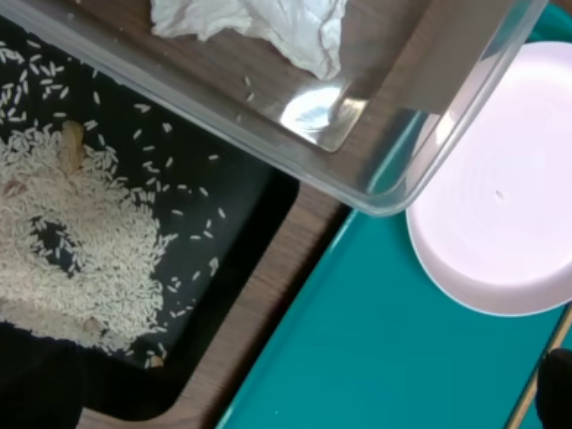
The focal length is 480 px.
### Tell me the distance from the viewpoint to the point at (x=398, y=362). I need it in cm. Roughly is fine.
35

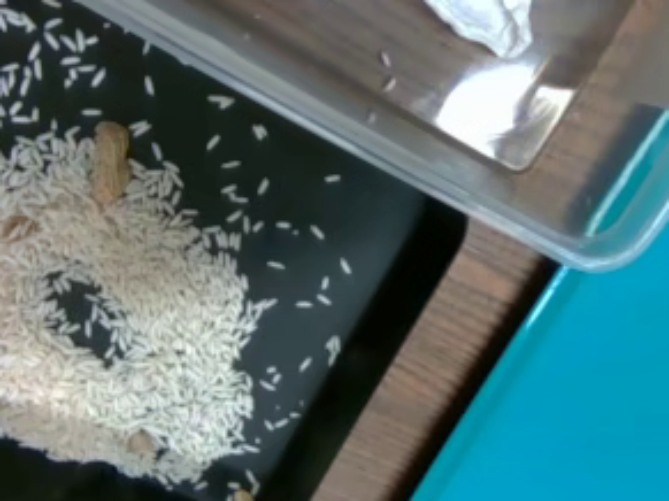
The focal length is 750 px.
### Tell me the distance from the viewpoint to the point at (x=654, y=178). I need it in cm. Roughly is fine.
21

